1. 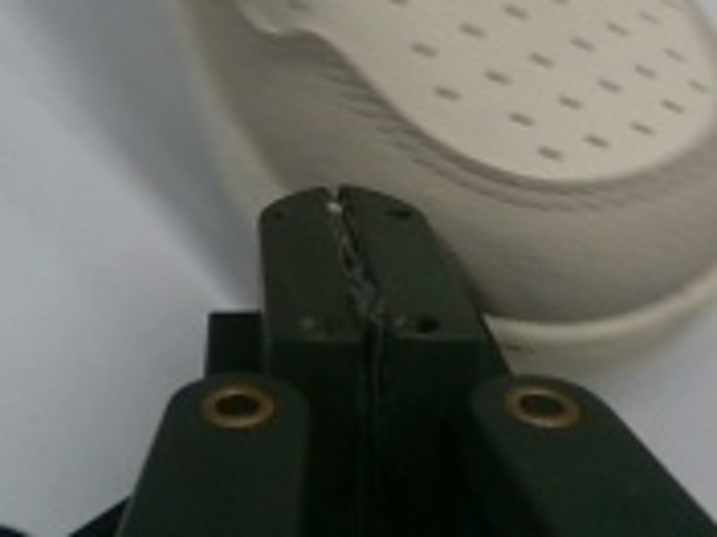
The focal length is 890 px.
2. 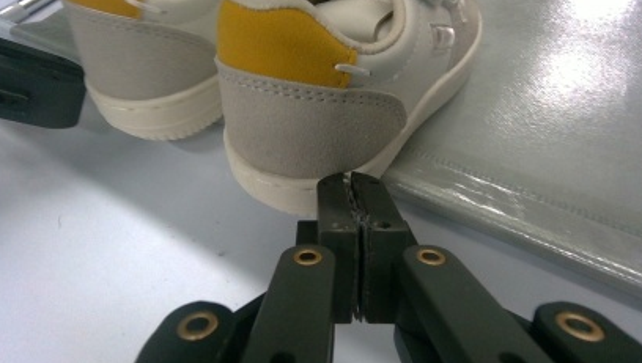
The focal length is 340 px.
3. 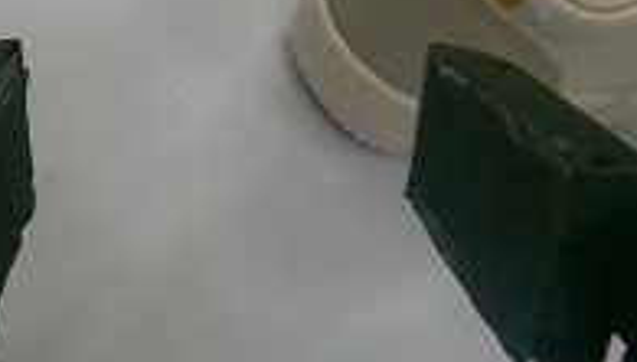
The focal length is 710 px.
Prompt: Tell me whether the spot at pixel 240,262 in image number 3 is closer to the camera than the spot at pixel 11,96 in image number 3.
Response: No.

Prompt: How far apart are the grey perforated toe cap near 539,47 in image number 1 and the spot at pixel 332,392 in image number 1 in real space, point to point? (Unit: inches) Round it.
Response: Just about 2 inches.

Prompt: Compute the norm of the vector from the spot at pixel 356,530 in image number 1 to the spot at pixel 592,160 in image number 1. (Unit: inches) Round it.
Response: Somewhere around 2 inches.

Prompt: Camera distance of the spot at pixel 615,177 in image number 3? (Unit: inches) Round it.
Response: Estimated at 3 inches.

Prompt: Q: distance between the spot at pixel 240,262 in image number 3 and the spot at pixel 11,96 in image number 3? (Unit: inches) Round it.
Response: It's about 3 inches.

